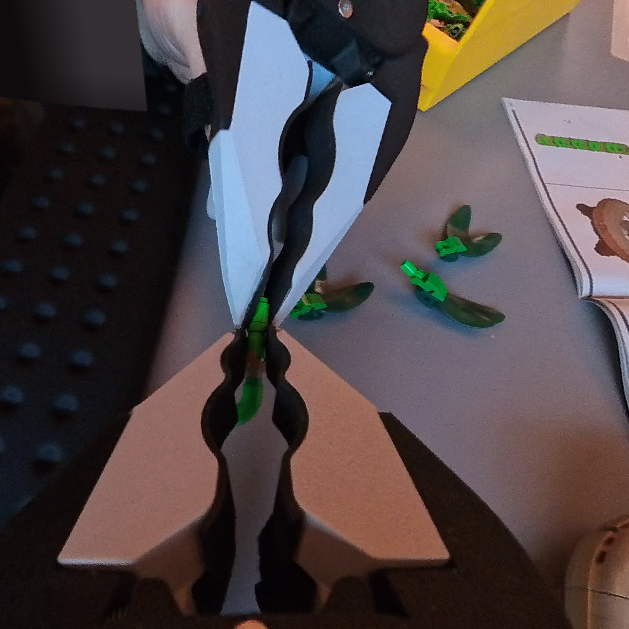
In this image, the depth of the point at x=128, y=144 is roughly 23.6 centimeters.
distance from the point at x=561, y=564 to the open instruction booklet seen at x=624, y=210 is roughly 26.5 centimeters
Seen from the camera, the black perforated seat seen at x=18, y=311 lies at a depth of 16.7 centimeters.
Checking the grey table seen at x=448, y=301 against the open instruction booklet seen at x=624, y=210, the farther from the camera turns out to be the open instruction booklet.
